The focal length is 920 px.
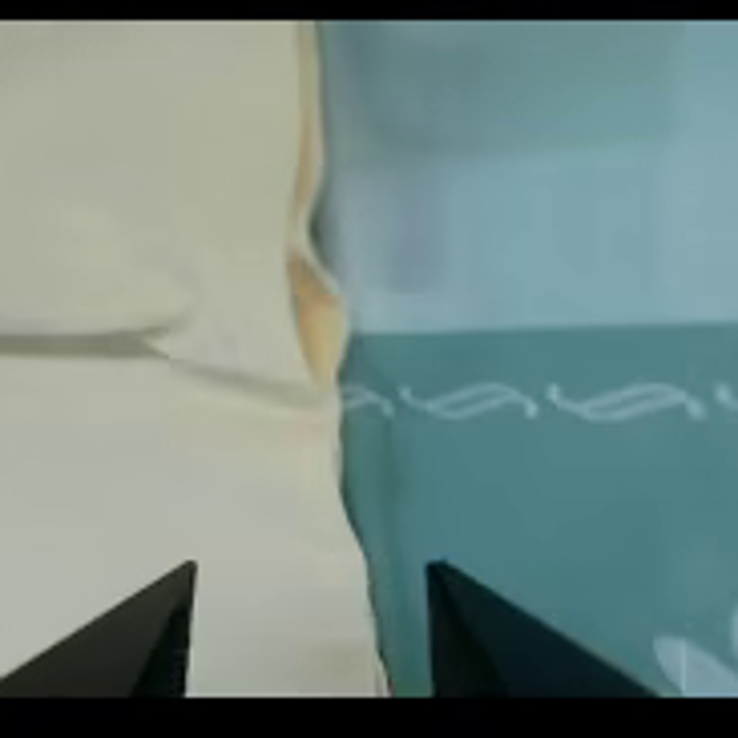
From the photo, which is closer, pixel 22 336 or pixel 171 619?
pixel 171 619

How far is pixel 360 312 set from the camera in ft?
0.777

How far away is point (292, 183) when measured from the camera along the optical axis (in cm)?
22.6

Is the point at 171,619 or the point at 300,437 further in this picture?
the point at 300,437

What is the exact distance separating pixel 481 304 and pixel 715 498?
2.93 inches

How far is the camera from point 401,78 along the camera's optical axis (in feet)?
0.678

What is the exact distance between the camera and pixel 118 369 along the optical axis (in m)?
0.266

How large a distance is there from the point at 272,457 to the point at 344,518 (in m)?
0.028

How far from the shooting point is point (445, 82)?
0.204 metres

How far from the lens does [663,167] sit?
7.90 inches

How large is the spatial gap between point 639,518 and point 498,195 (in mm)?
91

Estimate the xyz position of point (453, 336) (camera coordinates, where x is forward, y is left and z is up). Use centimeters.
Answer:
(23.2, -2.1, 0.8)

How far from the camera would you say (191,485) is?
27.6cm

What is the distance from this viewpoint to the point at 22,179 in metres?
0.248

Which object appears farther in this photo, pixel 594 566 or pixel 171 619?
pixel 594 566

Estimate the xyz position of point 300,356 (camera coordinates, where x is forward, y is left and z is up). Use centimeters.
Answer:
(24.7, 1.8, 0.3)

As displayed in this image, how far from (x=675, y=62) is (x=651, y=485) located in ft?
0.329

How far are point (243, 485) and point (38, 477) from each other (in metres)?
0.076

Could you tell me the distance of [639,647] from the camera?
10.01 inches

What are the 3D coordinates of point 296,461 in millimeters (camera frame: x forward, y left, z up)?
(262, 21, -26)

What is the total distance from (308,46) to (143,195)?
0.061 metres
